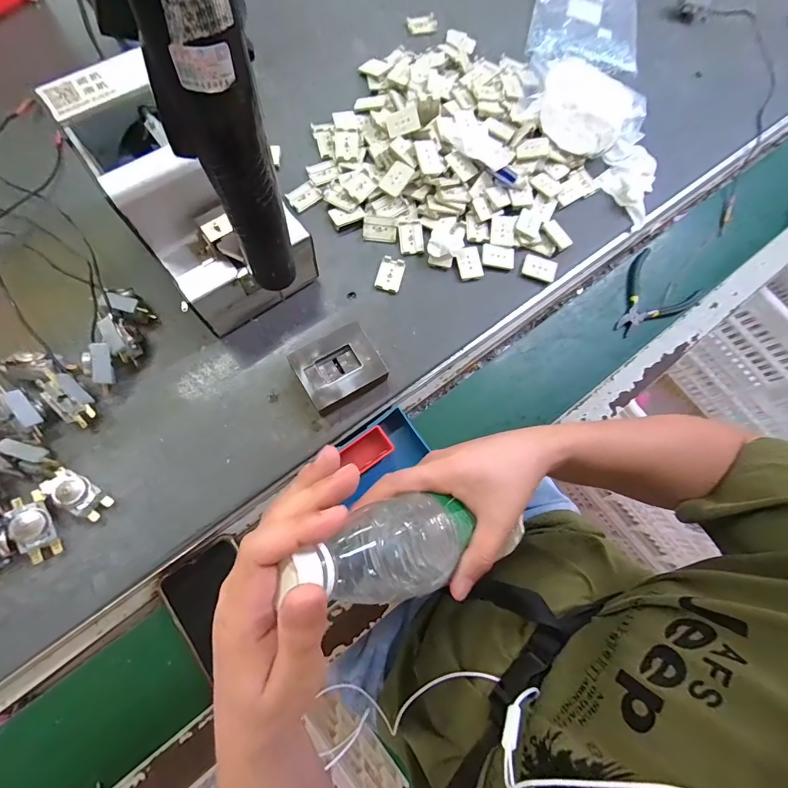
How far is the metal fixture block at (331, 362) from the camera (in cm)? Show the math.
Opposite edges: (302, 386), (372, 346)
Real span parallel to the image plane: about 8.3 cm
Span in pixels = sqrt((372 - 302)^2 + (386 - 346)^2) = 81 px
Focal length: about 400 px
Depth = focal length * real span / span in pixels = 400 * 8.3 / 81 = 41.0 cm
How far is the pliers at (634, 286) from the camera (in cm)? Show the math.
Opposite edges: (613, 329), (701, 290)
Real span parallel to the image plane: about 12.4 cm
Span in pixels = sqrt((701 - 613)^2 + (329 - 290)^2) = 96 px
Depth = focal length * real span / span in pixels = 400 * 12.4 / 96 = 51.7 cm
